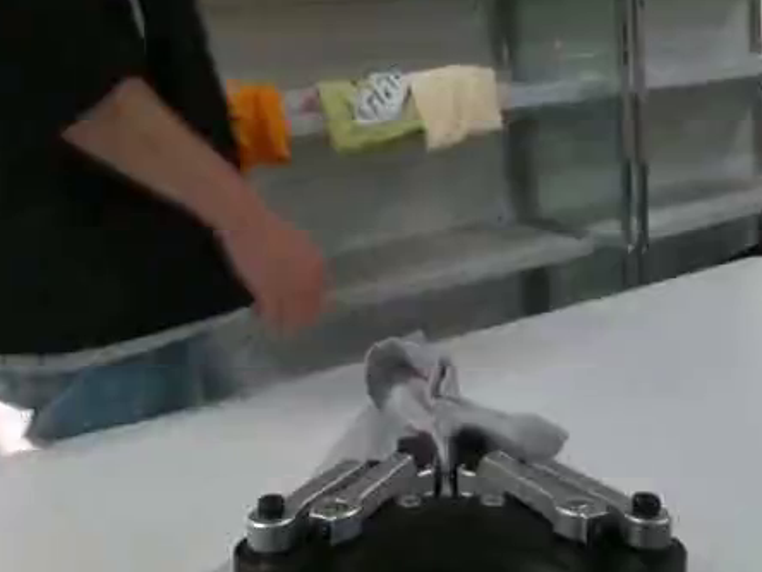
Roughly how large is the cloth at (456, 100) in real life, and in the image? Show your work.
Physical size ≈ 15.4 cm
Opposite edges: (449, 65), (464, 140)
Size in pixels = √((464 − 449)² + (140 − 65)²) = 76 px
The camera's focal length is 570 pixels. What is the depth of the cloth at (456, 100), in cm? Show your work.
Distance = focal length × physical size / size in pixels = 570 × 15.4 / 76 = 115.5 cm
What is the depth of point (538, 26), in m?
1.505
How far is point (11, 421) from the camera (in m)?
1.579
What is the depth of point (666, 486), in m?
0.375
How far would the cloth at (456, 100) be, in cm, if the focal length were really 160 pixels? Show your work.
Distance = focal length × physical size / size in pixels = 160 × 15.4 / 76 = 32.4 cm
